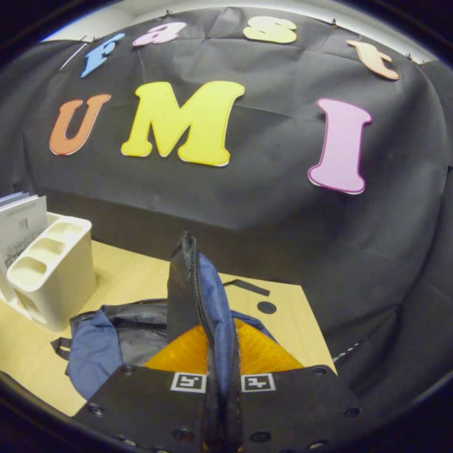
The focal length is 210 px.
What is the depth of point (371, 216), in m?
0.471
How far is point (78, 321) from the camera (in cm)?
32.3
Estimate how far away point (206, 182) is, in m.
0.540
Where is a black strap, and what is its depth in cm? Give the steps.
Pixel: (237, 282)
Opposite edges: (229, 281), (270, 292)
Size in pixels = √((270 − 229)² + (292 − 281)²) = 42 px
True size ≈ 13.3 cm
Depth = focal length × true size ÷ size in pixels = 210 × 13.3 ÷ 42 = 66.5 cm
